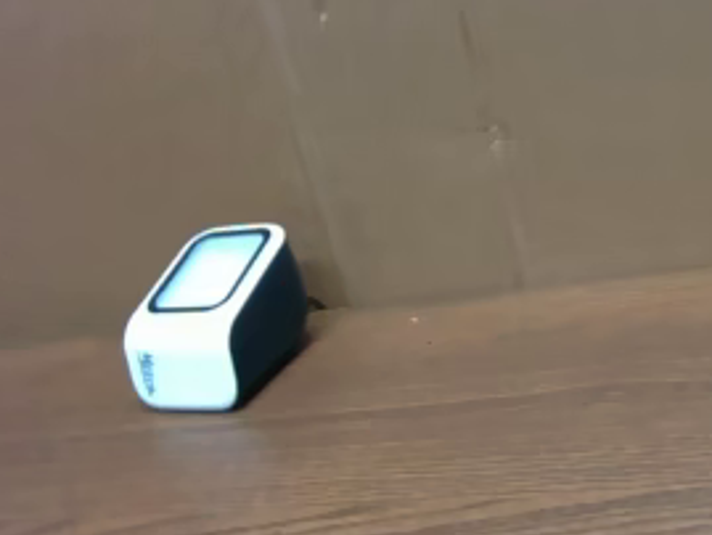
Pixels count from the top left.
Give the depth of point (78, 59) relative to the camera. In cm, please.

72.2

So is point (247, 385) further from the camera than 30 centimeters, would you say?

Yes

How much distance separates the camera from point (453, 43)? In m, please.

0.599

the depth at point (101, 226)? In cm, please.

78.4

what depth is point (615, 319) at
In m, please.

0.556

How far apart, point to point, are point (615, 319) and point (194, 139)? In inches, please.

14.1

